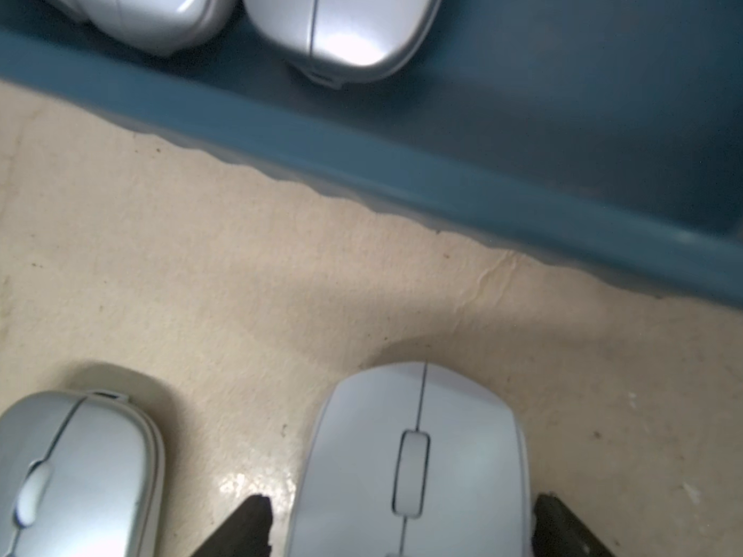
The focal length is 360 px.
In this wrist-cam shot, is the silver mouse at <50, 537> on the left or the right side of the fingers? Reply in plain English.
To reach the silver mouse at <50, 537>, the hand has to go left.
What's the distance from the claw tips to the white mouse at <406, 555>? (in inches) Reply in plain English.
The distance from the fingertips to the white mouse at <406, 555> is 0.6 in.
